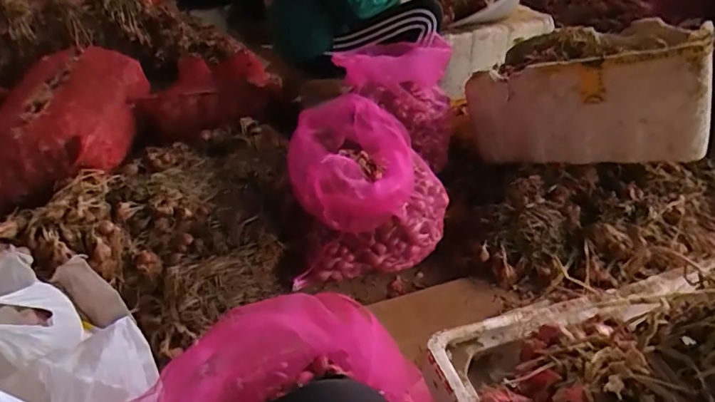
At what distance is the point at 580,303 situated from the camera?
55.3 centimetres

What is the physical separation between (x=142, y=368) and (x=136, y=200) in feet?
1.489

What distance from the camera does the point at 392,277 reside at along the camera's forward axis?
46.54 inches

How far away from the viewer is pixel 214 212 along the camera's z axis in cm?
112.0

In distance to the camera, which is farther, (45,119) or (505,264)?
(45,119)

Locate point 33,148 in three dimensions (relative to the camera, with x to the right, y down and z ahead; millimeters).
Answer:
(-753, -122, 1145)

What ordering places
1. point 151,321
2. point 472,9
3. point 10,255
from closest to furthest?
point 10,255 → point 151,321 → point 472,9

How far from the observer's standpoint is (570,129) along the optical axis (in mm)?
1333

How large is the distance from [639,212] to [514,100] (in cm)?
43.1

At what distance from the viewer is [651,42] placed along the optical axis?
1319 millimetres

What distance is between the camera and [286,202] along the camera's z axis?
1273 millimetres

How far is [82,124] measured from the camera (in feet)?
4.258

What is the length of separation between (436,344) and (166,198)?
2.743 ft

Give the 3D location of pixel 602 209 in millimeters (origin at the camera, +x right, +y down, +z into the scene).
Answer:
(615, 21, 1239)

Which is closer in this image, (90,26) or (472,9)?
(90,26)

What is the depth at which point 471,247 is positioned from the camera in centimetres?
117.8

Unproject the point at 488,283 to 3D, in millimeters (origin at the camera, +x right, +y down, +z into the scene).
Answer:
(300, 189, 1132)

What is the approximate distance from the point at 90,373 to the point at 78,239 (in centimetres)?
45.4

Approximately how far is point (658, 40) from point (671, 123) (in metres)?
0.261

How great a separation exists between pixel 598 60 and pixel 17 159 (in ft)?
4.705

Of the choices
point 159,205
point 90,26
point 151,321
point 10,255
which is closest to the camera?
point 10,255

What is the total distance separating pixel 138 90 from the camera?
1.488 meters

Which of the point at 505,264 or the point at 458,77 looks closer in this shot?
the point at 505,264
